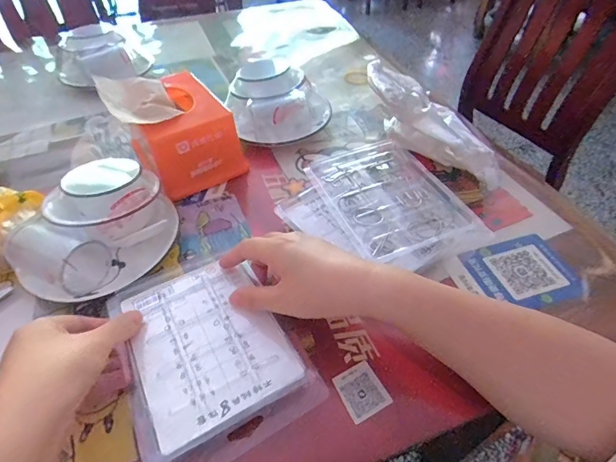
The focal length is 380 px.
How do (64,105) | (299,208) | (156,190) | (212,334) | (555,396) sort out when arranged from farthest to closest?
(64,105)
(299,208)
(156,190)
(212,334)
(555,396)

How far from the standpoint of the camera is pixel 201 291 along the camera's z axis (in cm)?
35.2

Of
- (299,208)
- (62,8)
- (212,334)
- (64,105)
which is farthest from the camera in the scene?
(62,8)

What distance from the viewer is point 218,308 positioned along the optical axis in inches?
13.27

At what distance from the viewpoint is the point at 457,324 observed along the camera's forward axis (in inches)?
10.71

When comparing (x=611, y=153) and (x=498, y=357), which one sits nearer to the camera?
(x=498, y=357)

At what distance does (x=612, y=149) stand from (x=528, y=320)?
217.0 cm

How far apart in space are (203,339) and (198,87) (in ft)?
1.08

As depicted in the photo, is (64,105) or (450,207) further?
(64,105)

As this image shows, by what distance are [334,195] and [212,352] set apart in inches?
8.39

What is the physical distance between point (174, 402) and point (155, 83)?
37.5cm

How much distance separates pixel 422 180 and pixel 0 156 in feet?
1.91

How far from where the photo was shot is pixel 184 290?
354 millimetres

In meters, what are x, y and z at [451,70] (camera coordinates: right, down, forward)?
(0.893, -1.001, 2.358)

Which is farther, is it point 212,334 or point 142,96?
point 142,96

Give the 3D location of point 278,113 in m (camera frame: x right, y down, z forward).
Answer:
(-0.039, -0.155, 0.495)

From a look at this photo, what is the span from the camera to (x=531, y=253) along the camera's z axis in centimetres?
40.0

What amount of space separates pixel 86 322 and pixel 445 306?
290mm

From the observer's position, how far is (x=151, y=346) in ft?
1.02

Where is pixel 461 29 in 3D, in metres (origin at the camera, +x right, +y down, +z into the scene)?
(0.914, -1.203, 2.254)

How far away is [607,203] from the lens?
1.63 meters

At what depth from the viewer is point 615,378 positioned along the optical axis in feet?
0.86

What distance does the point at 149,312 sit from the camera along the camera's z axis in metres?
0.33
